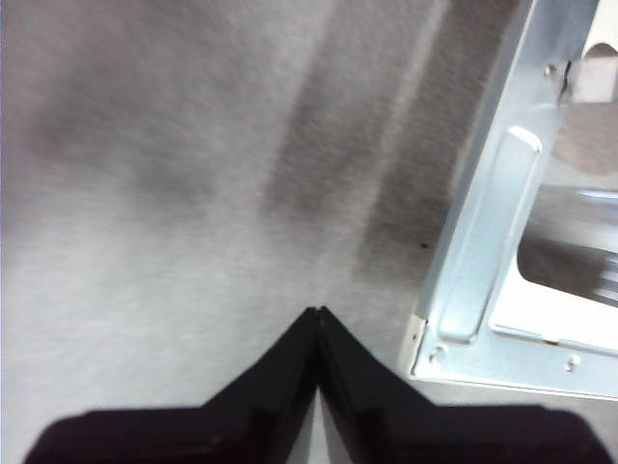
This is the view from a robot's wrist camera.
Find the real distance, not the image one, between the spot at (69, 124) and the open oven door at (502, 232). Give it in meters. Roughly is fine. 0.14 m.
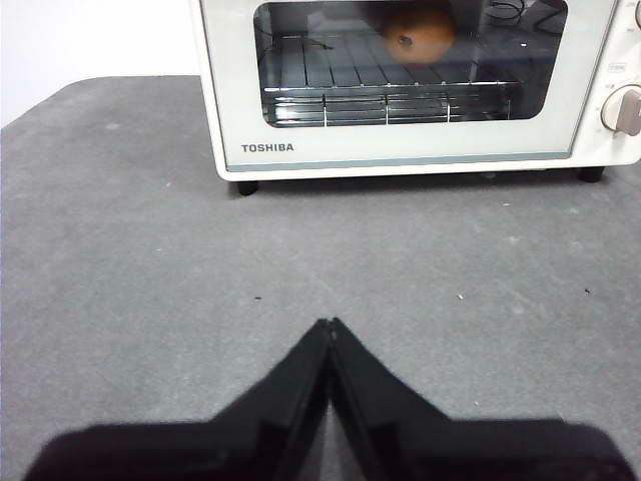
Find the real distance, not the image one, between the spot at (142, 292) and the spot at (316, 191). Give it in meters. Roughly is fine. 0.17 m.
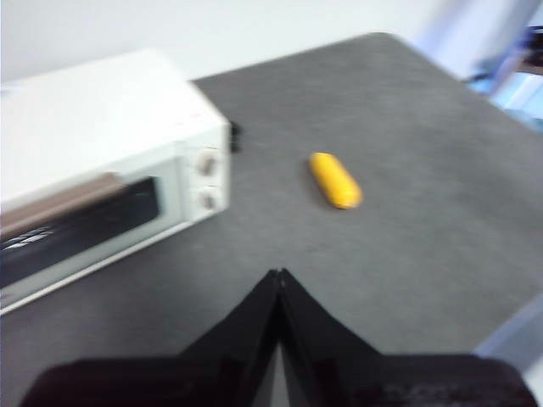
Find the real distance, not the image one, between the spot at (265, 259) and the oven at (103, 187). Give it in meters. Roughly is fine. 0.27 m.
